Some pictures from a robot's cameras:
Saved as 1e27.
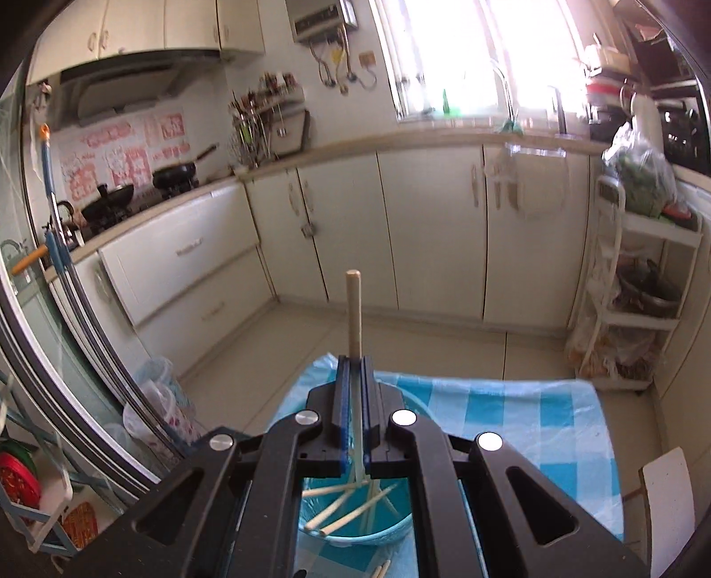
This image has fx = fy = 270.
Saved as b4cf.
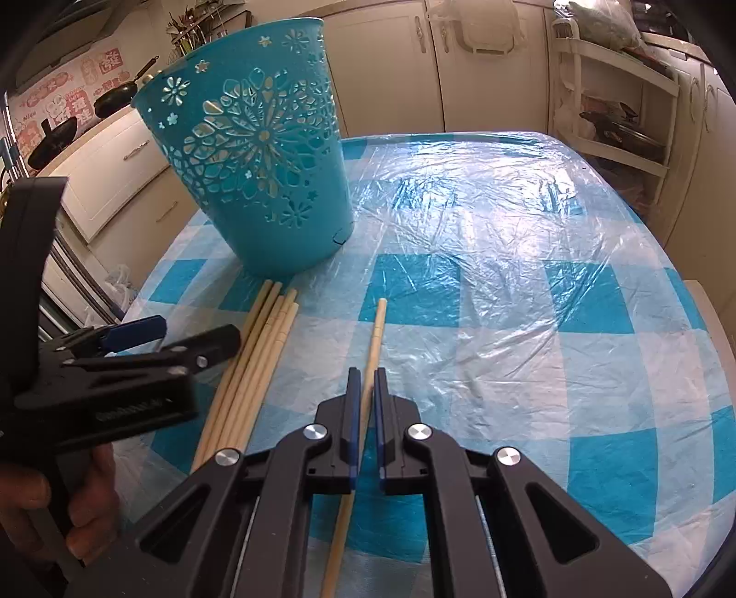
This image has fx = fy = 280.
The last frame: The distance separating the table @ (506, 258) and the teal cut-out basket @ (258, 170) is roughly 15.4 centimeters.
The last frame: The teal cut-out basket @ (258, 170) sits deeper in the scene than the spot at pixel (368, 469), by 2.3 centimeters.
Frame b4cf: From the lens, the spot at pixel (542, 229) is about 17.1 centimeters away.
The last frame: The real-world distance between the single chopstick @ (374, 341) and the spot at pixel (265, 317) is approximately 7.3 centimeters.
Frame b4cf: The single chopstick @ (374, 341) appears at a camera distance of 14.3 centimeters.
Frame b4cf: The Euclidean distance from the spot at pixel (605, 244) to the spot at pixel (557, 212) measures 4.8 centimeters.
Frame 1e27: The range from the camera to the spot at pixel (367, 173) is 92.4 centimeters.
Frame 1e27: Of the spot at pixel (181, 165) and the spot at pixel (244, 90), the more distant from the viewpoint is the spot at pixel (244, 90).
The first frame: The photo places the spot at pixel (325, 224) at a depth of 112.7 centimeters.
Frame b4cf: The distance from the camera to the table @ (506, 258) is 16.1 centimeters.
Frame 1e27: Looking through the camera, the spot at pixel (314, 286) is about 136.1 centimeters away.
